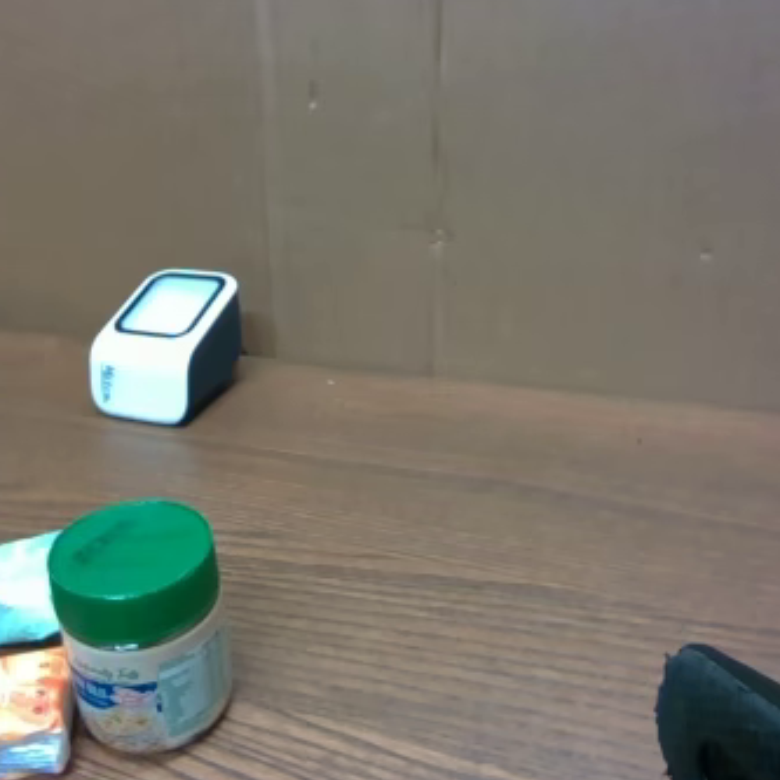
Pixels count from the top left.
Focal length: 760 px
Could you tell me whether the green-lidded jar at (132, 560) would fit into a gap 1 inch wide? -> no
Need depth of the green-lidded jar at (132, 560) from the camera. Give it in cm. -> 29.3 centimeters
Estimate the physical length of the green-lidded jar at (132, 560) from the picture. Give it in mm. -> 100 millimeters
